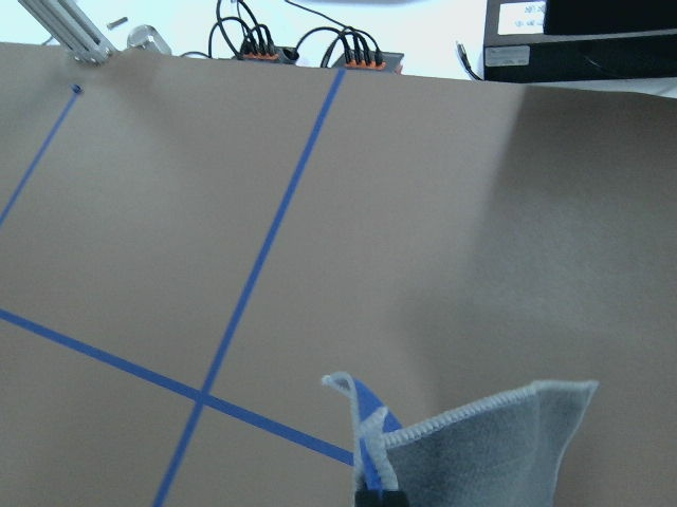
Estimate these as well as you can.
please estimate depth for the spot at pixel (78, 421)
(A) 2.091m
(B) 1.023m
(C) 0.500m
(C) 0.500m
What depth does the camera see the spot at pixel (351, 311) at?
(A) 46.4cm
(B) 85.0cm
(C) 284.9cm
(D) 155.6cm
(A) 46.4cm
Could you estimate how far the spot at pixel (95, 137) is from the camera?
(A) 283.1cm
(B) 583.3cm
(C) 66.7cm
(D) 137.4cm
(C) 66.7cm
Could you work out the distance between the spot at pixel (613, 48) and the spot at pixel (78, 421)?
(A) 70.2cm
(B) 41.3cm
(A) 70.2cm
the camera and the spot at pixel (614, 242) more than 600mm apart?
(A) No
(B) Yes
(A) No
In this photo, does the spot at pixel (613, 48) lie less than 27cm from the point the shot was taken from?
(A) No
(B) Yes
(A) No
